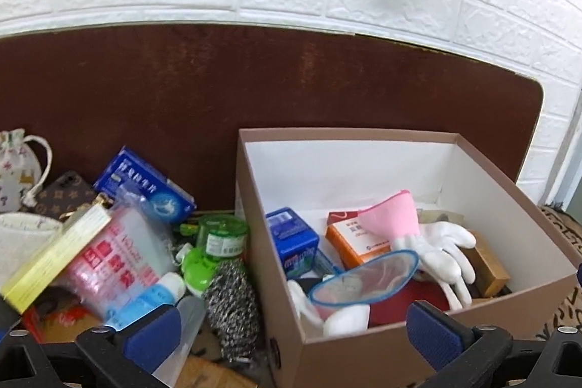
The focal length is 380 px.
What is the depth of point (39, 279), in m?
0.25
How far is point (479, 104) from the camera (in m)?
0.48
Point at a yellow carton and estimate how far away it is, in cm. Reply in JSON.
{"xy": [56, 261], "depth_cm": 26.6}
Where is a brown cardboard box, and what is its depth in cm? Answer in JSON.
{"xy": [381, 359], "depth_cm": 24.8}
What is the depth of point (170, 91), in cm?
37.0
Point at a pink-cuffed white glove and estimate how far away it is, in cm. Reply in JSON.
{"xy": [424, 235], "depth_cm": 37.9}
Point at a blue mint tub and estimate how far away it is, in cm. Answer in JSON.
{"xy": [293, 235], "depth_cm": 37.7}
